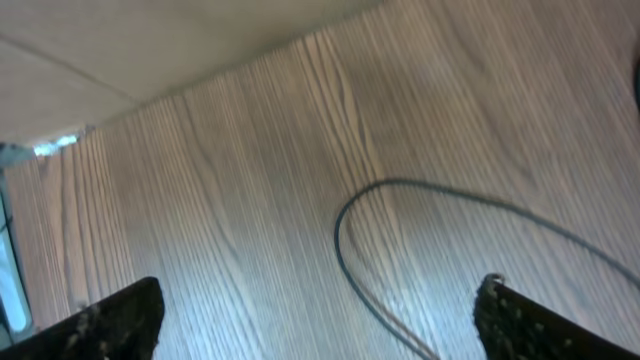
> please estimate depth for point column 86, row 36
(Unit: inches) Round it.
~10 in.
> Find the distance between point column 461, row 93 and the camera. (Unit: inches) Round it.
~12 in.
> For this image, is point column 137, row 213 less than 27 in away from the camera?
Yes.
